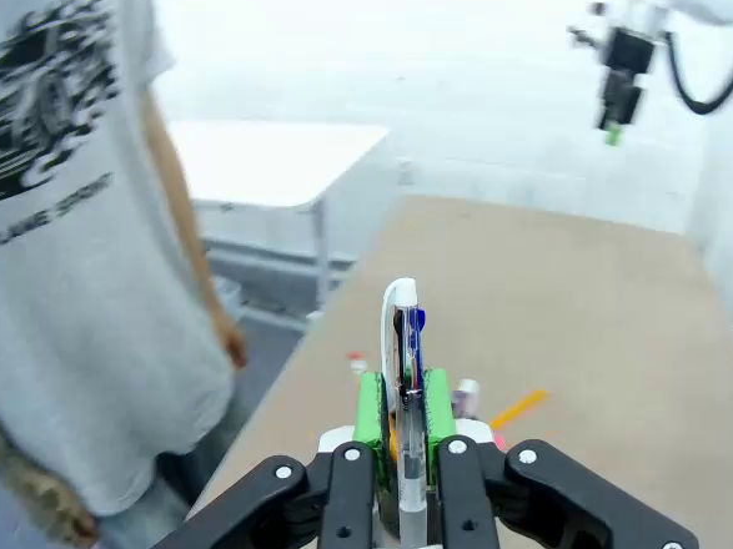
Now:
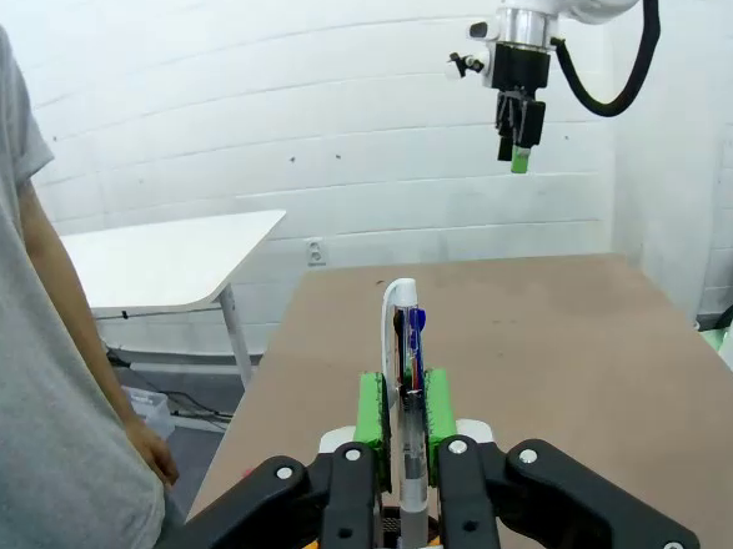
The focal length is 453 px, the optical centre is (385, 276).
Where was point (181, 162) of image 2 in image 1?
[287, 68]
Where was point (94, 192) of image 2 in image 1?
[196, 86]
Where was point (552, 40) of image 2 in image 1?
[662, 33]
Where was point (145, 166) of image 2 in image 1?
[251, 68]
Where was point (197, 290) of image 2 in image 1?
[299, 195]
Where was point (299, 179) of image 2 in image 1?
[400, 100]
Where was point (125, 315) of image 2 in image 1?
[225, 207]
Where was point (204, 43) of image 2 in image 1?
out of view
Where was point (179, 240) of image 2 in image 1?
[281, 144]
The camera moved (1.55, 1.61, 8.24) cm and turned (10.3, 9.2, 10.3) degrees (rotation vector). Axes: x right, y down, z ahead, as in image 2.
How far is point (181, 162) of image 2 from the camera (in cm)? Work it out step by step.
In image 1: (287, 68)
Lens distortion: too large to triangulate
Estimated depth ≈ 168.5 cm
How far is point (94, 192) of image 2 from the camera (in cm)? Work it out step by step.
In image 1: (196, 86)
Lens distortion: too large to triangulate
Estimated depth ≈ 174.9 cm
